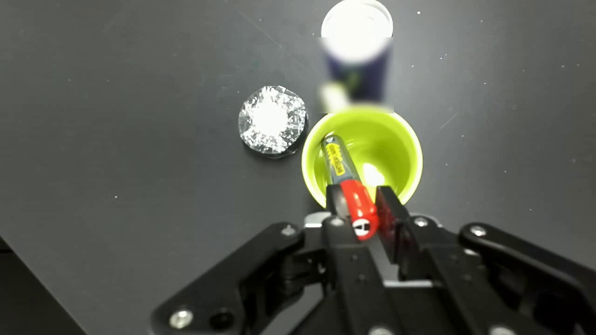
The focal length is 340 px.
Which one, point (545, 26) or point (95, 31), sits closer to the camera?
point (545, 26)

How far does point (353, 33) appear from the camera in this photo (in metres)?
0.25

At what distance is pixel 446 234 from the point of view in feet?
0.41

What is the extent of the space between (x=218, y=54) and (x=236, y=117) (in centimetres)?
8.1

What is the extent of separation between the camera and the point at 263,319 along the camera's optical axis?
0.351 ft

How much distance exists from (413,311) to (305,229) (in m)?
0.05

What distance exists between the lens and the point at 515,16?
1.116 feet

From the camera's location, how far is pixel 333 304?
8.8 cm

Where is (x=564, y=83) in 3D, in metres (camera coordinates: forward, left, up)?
(0.322, -0.249, 0.080)

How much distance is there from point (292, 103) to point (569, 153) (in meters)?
0.26

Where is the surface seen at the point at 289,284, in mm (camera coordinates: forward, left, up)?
(121, 4, -41)

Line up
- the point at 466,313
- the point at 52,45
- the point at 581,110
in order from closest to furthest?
the point at 466,313, the point at 581,110, the point at 52,45

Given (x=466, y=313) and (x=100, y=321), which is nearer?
(x=466, y=313)

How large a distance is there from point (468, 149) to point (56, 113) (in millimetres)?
476

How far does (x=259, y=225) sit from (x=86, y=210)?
0.685ft

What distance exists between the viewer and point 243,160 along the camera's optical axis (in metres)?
0.37

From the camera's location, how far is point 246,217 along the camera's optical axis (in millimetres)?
359

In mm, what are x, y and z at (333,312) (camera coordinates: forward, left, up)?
(86, -8, -36)

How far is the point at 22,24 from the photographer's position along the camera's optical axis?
1.505ft

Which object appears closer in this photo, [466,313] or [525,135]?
[466,313]

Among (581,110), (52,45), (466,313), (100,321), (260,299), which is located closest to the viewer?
(466,313)

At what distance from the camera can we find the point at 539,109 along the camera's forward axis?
1.059ft

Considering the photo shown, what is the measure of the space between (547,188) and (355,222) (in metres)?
0.25
